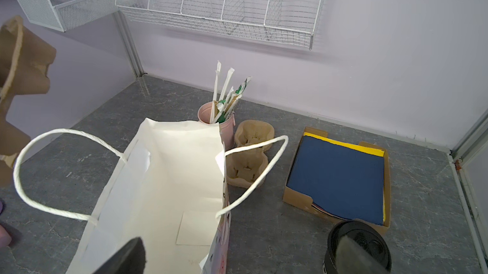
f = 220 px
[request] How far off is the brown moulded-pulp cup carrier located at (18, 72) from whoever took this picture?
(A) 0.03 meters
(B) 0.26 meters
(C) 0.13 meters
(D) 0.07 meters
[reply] (B) 0.26 meters
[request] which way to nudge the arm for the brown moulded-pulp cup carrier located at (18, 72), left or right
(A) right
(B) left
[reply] (B) left
